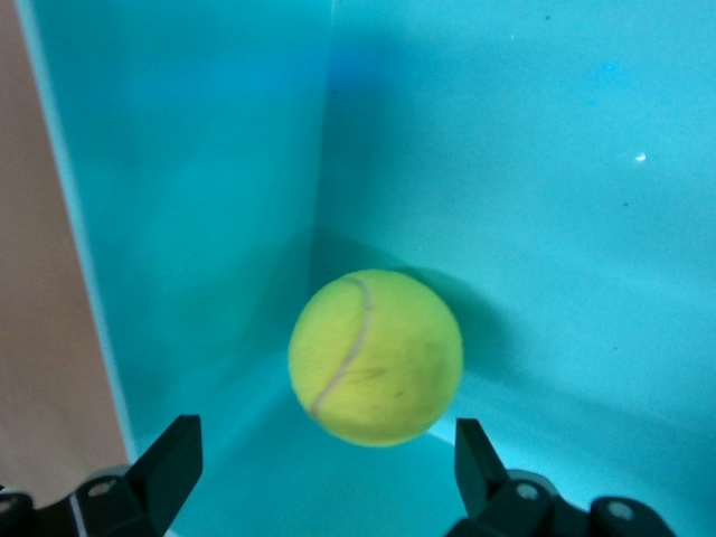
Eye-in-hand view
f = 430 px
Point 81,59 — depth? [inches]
3.6 in or so.

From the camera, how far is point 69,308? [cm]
About 33.2 cm from the camera.

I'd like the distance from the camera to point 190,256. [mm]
I'd say 141 mm.

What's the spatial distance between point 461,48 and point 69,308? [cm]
About 33.8 cm, straight-line.

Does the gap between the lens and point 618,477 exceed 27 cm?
no

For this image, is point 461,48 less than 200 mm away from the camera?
yes

